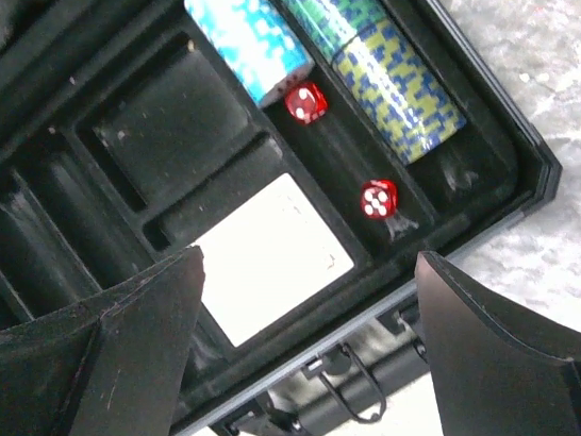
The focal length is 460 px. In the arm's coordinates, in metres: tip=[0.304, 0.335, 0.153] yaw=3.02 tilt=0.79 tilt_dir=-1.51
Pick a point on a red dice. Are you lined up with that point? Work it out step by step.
Red dice: pixel (378, 191)
Spot straight below the gripper: (354, 213)
Gap right in the image ≈ 0.015 m
Gap up in the image ≈ 0.013 m
Image right, in the arm's axes = (cos(yaw), sin(yaw)) = (cos(3.02), sin(3.02)) = (-0.993, 0.121)
Image up, in the arm's axes = (-sin(yaw), cos(yaw)) = (-0.121, -0.993)
Move = gap right × image right + gap up × image up = 0.015 × (-0.993, 0.121) + 0.013 × (-0.121, -0.993) = (-0.016, -0.011) m
New position = tip + move = (0.304, 0.335) + (-0.016, -0.011) = (0.288, 0.324) m
Length of the move = √((-0.016)² + (-0.011)²) = 0.019 m
Lined up (within 0.02 m)? 0.019 < 0.02, so yes
